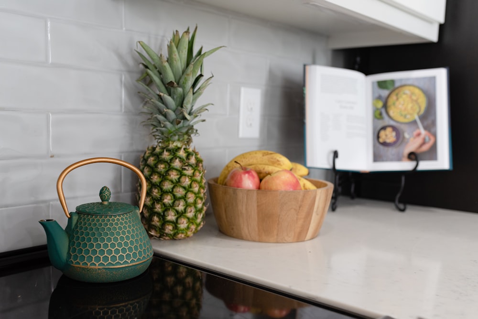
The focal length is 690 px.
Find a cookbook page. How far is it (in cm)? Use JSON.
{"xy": [335, 118], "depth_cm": 158.4}
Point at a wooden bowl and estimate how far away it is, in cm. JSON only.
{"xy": [270, 212], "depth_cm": 124.2}
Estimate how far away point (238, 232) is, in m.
1.280
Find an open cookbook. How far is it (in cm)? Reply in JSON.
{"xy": [377, 119], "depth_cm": 162.5}
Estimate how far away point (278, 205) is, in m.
1.237
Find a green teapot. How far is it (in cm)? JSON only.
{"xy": [100, 235], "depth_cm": 105.7}
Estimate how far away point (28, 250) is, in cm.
118.4
